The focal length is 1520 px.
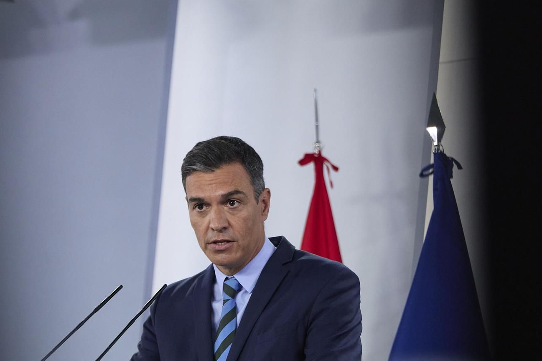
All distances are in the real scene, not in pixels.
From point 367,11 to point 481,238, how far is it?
66.4 inches

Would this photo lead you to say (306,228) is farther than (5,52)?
No

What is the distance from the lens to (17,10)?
32.1ft

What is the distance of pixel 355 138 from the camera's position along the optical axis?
8.58 meters

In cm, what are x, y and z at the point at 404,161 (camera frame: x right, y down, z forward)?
(73, -10, 826)

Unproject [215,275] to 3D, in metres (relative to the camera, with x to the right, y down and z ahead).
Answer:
(-0.18, 0.30, 4.82)

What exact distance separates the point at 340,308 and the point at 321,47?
4631 mm

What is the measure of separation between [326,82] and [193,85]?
95 centimetres

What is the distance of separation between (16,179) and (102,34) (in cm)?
106

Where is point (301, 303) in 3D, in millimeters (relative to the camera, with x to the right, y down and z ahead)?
(89, 359, 4440)

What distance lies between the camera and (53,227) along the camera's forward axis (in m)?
9.14

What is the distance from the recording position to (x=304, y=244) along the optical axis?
8055 mm

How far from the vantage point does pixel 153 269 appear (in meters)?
9.05

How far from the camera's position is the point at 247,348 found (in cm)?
433

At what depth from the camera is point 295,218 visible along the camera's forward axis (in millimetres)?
8689

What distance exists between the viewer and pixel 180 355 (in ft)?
15.0

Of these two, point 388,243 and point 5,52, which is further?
point 5,52

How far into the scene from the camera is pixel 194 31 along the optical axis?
9495mm

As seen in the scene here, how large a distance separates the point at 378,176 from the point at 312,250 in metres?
0.63

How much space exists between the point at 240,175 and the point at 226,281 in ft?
1.10
